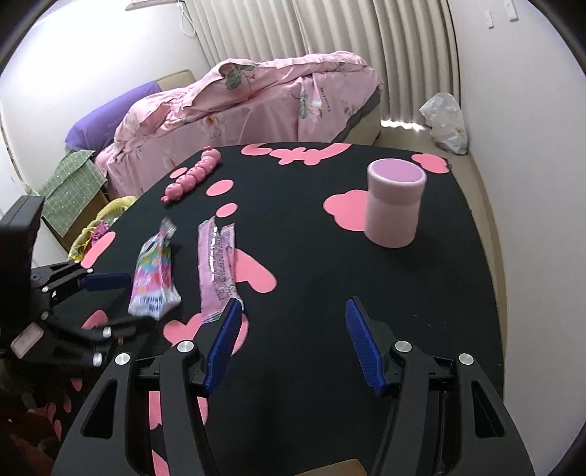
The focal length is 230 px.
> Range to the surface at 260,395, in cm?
12.0 cm or so.
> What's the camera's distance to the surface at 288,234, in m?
I'd estimate 0.224 m.
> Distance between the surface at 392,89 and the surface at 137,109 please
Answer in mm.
Approximately 1960 mm.
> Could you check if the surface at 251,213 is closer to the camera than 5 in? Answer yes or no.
No
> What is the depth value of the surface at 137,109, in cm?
The depth is 59.2 cm.
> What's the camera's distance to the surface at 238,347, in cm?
The camera is 14.6 cm from the surface at 238,347.
